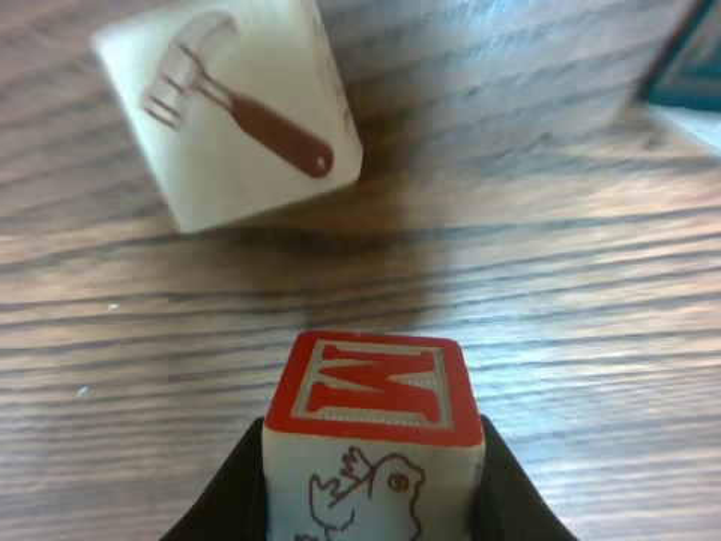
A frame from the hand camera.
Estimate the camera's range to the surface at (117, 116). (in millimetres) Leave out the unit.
99
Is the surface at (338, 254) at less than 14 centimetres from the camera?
yes
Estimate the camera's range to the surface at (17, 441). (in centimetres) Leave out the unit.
13.3
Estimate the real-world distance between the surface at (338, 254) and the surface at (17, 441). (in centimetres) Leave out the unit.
10.5
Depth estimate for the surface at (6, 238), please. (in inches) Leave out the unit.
4.3
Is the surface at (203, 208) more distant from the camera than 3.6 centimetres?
yes
